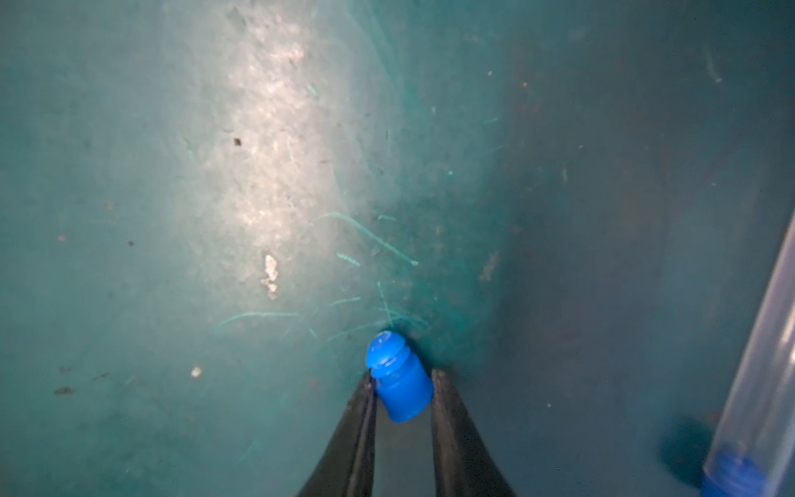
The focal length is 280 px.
Query: sideways and vertical correction to aim the gripper at the loose blue stopper (centimeters)? Positive means right and down.
Result: (+0.0, -1.0)
